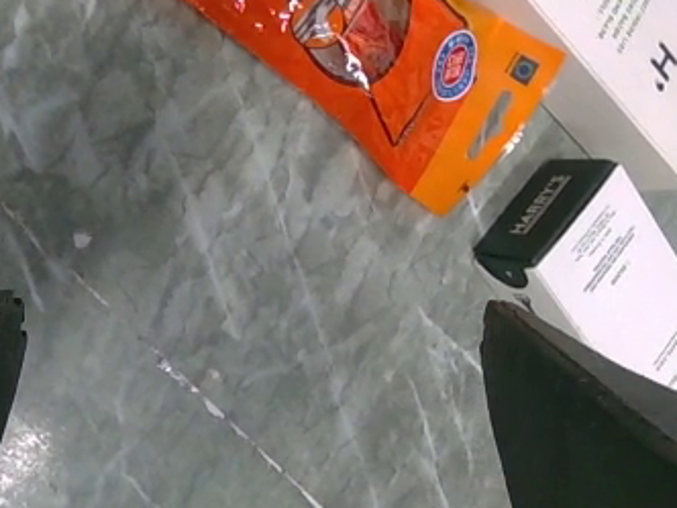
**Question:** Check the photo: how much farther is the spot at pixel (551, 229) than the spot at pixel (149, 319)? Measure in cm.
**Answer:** 4.4 centimetres.

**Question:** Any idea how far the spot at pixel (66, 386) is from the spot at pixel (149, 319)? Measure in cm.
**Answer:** 3.2 centimetres.

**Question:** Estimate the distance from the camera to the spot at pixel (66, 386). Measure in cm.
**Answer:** 23.2 centimetres.

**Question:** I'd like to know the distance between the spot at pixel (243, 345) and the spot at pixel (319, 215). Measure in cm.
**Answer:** 5.1 centimetres.

